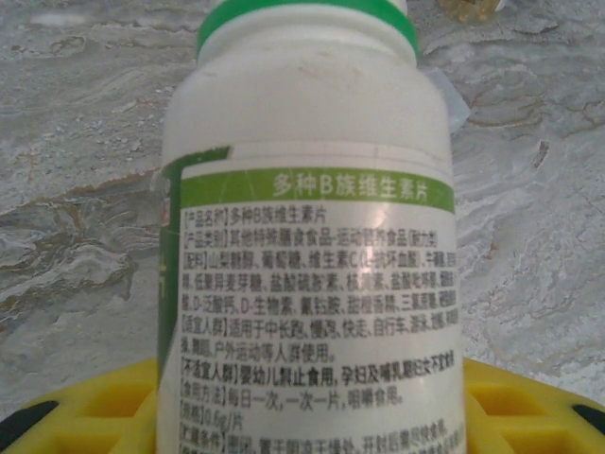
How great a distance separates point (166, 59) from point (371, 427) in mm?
253

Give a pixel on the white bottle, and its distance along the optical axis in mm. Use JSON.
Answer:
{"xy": [312, 236], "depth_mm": 43}

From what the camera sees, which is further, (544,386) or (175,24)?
(175,24)

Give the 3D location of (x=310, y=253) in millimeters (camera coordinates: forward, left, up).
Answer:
(43, 0, -3)

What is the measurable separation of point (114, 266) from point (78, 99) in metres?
0.11

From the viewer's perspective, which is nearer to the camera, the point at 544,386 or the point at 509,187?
the point at 544,386

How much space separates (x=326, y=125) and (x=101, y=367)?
164 millimetres

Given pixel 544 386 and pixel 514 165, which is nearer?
pixel 544 386

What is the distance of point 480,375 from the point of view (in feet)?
0.24

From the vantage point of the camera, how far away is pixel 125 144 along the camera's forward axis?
207 mm

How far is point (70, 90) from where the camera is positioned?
8.65 inches

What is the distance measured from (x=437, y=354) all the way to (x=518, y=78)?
0.894 ft

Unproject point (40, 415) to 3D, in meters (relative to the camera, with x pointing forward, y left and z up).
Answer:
(0.060, 0.044, -0.031)

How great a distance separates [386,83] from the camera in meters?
0.05

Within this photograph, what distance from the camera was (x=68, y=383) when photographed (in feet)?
0.51

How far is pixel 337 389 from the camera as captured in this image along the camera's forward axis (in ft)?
0.14

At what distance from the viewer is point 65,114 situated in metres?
0.21

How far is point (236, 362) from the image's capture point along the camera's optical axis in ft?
0.14
